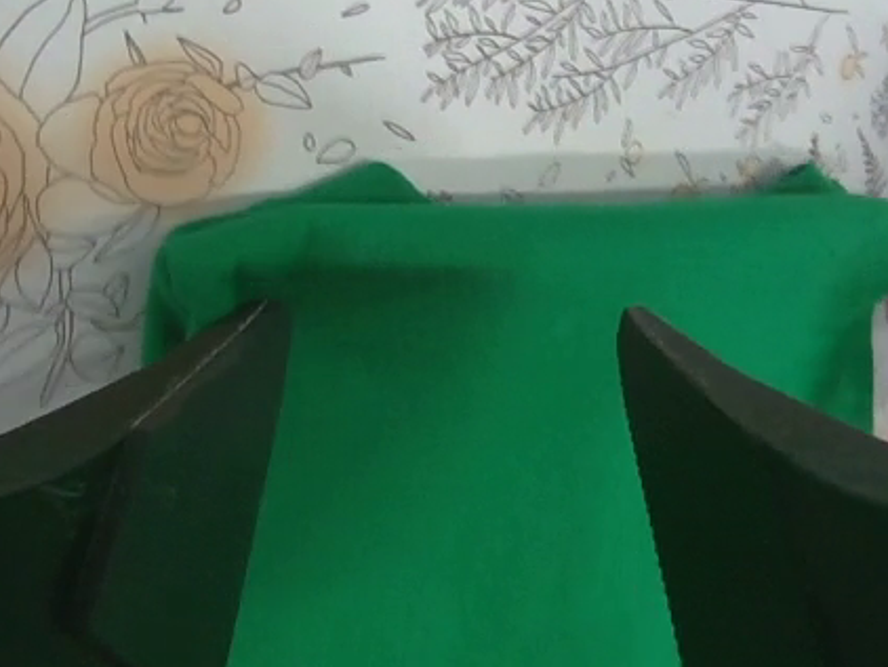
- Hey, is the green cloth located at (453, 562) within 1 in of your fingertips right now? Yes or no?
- no
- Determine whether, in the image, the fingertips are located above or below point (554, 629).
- above
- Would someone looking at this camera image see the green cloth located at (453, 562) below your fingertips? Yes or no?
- yes
